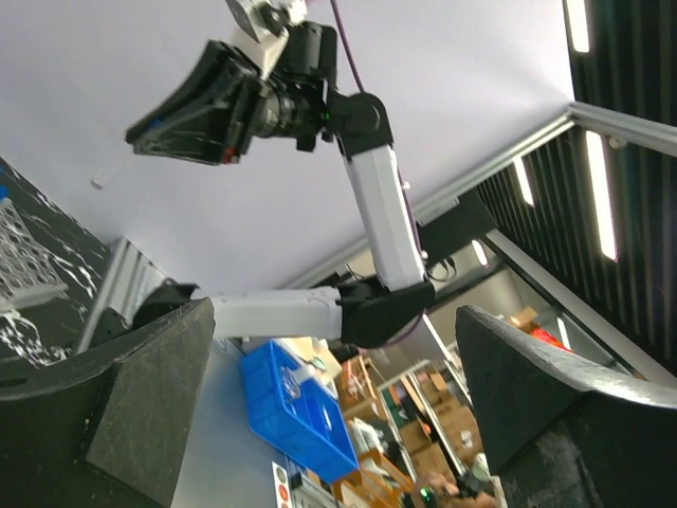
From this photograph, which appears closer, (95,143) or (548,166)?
(95,143)

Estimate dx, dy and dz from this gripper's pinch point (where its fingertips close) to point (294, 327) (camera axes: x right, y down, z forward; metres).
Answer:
(-0.057, 0.071, 0.384)

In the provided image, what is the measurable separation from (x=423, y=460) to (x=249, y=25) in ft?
12.030

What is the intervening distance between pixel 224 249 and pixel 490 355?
0.796 metres

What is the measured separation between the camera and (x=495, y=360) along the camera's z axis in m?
0.111

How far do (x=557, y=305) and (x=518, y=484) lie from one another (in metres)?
4.601

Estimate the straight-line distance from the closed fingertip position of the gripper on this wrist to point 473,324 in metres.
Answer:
0.048

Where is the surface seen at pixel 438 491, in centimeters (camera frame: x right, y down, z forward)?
(38.9, 92.2, 161.3)

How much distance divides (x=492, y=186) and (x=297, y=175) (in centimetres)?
423.4

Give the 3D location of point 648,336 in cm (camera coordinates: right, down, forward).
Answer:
(260.6, 65.8, 343.8)

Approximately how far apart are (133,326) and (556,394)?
1.711 feet

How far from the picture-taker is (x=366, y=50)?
708mm

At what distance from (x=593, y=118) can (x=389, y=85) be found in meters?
0.421

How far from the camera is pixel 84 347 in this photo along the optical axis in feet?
1.748

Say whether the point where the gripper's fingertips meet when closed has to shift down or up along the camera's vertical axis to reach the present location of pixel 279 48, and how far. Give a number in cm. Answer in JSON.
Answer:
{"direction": "up", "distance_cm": 21.5}

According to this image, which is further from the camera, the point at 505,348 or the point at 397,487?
the point at 397,487

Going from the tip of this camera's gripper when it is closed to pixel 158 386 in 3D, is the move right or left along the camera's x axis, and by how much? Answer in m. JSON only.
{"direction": "left", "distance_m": 0.043}

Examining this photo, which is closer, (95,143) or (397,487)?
(95,143)

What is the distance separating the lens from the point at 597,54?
2622 mm

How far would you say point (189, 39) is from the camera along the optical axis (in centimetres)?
65.0

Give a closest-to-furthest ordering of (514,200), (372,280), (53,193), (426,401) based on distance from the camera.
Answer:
(372,280) → (53,193) → (426,401) → (514,200)

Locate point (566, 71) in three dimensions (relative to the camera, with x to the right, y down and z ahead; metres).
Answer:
(0.466, -0.384, 0.840)

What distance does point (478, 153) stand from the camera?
88.4 cm

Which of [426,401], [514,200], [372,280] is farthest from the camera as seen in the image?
[514,200]

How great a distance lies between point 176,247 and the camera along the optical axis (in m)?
0.828

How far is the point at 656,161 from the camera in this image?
259.1 centimetres

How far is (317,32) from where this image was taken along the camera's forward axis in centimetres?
43.4
